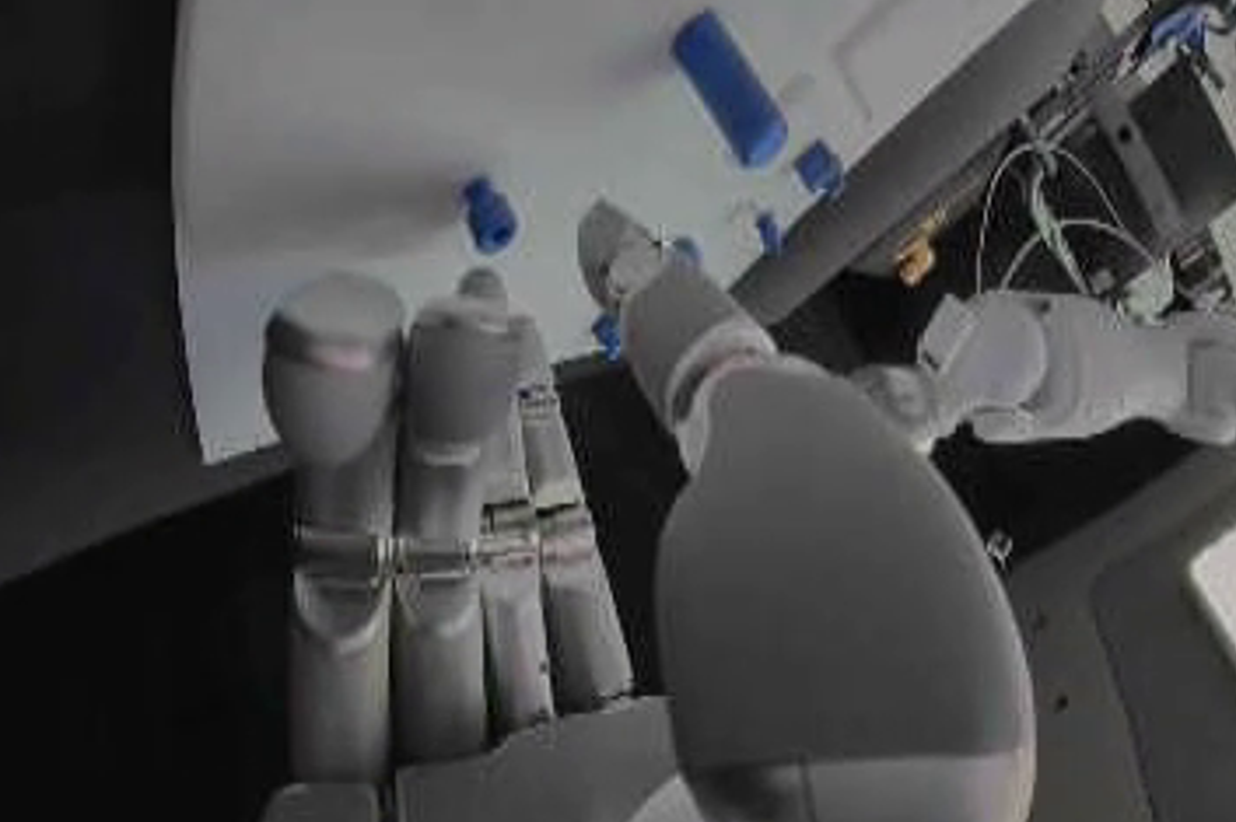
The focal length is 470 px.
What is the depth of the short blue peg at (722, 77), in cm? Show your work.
Real size ≈ 4.1 cm
Endpoints: (688, 23), (774, 160)
Apparent size = √((774 − 688)² + (160 − 23)²) = 162 px
Depth = focal length × real size ÷ apparent size = 470 × 4.1 ÷ 162 = 11.9 cm
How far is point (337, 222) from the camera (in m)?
0.110
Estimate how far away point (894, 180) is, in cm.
43.5
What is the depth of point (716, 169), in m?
0.216
